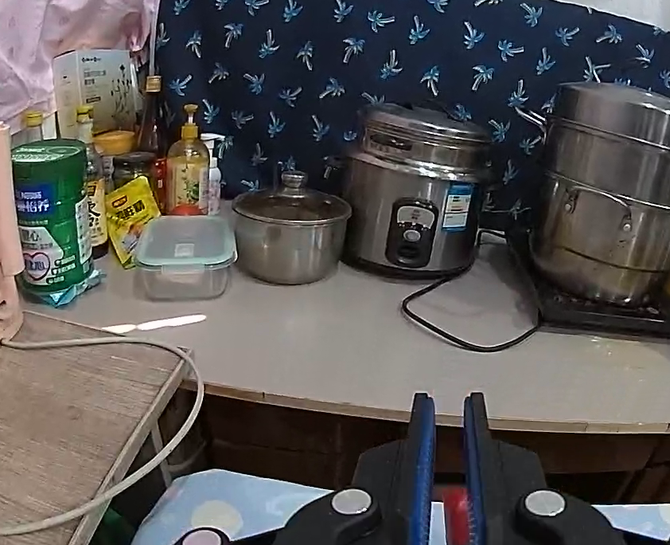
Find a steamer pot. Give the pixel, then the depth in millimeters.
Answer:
[623, 193], 588 millimeters

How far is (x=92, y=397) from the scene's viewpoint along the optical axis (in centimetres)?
42.8

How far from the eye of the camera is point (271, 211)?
0.726 metres

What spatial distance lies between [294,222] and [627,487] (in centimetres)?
73.3

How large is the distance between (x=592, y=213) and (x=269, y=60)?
714 mm

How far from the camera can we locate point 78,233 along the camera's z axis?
2.032ft

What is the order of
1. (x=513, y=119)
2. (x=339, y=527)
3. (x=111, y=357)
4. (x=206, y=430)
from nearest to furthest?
(x=339, y=527)
(x=111, y=357)
(x=206, y=430)
(x=513, y=119)

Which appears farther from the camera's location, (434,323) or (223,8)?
(223,8)

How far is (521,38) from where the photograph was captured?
2.773 ft

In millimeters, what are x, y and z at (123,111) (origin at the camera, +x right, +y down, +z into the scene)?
(-466, -333, 939)

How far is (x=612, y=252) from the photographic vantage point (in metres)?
0.625

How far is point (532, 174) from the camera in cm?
96.7

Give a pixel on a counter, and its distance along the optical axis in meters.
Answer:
(368, 352), 0.597 meters

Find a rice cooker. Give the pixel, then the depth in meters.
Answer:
[416, 201], 0.727 meters

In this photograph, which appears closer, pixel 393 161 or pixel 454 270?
pixel 393 161

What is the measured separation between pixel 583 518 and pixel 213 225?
749mm

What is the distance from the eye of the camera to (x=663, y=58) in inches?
31.46

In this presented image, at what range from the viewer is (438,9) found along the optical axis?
2.801 feet

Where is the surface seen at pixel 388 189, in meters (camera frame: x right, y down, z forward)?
(0.080, -0.127, 0.736)

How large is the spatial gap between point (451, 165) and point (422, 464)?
2.252 ft
